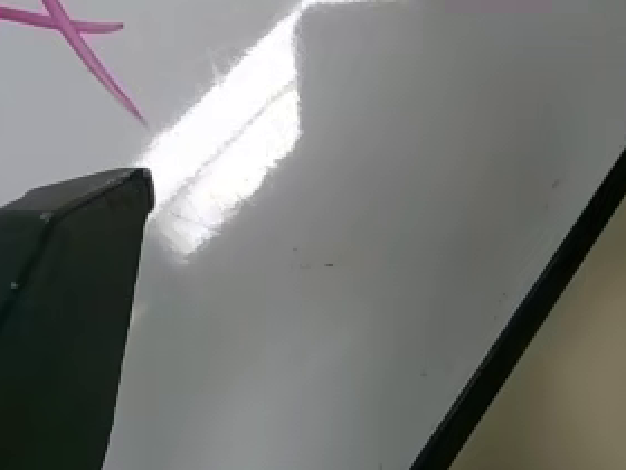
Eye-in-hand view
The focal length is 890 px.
Give me the depth of the spot at (x=600, y=419). Answer in a sentence.
Answer: It's roughly 5.4 in from the lens.
Find out if the spot at (x=226, y=30) is farther than 10 in from the camera
Reply YES or NO.
Answer: NO
Could you work out the distance between the spot at (x=600, y=419) and the spot at (x=300, y=88)? Tell me briefly.
Answer: Approximately 2.8 in.
Roughly how far is the spot at (x=568, y=139) from the spot at (x=226, y=30) in the actual scene? Tell me briefly.
Answer: Around 2.4 in, point to point.
What is the distance between the camera and the spot at (x=12, y=157)? Answer in a sentence.
Answer: I'd estimate 5.2 in.
How far is the spot at (x=305, y=68) to the spot at (x=340, y=359)? Answer in a sentence.
Answer: I'd say 1.9 in.
